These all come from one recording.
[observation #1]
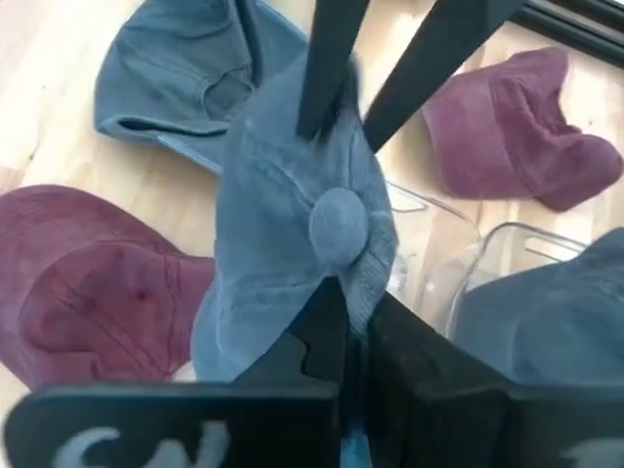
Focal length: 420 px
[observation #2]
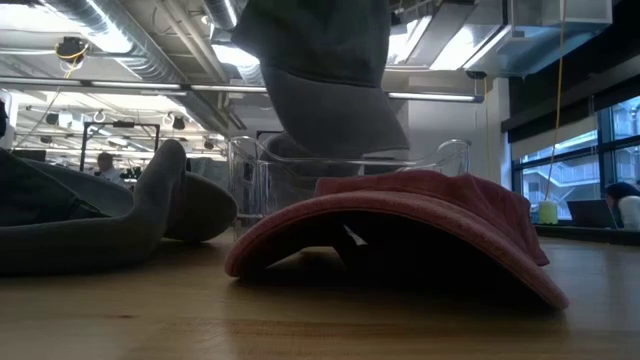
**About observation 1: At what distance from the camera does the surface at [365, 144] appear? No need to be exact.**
99 mm

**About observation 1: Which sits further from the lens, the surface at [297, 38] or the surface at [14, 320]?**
The surface at [297, 38]

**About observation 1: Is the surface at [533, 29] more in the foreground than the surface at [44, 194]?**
Nope

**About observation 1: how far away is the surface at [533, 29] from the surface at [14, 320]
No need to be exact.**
632 mm

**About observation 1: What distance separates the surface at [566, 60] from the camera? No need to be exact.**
466 mm

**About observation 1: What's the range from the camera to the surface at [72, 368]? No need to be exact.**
300 mm

